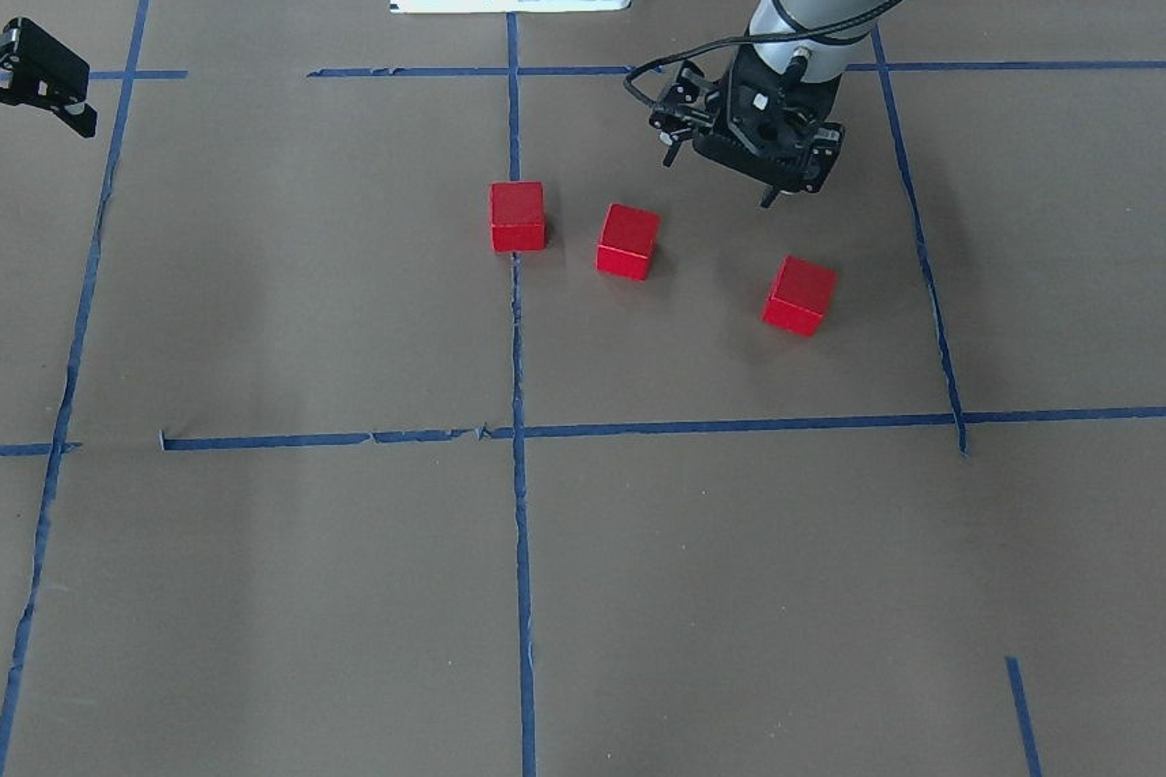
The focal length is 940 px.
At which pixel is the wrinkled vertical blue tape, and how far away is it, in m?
(891, 116), 0.995 m
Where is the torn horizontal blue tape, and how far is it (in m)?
(267, 441), 0.820 m
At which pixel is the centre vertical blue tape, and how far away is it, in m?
(525, 608), 0.776 m
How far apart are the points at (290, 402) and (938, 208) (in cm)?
66.0
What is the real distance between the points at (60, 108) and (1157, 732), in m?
0.946
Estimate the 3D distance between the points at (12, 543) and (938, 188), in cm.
91.4
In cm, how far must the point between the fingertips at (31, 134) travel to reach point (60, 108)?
6.8
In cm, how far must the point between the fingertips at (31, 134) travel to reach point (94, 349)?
24.3
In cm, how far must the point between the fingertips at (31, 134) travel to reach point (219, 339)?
24.5
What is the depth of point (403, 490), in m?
0.811
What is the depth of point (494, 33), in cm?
101.5
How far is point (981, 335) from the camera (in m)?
0.891
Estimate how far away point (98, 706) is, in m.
0.730
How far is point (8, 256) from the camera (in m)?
0.885
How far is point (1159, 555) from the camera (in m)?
0.814
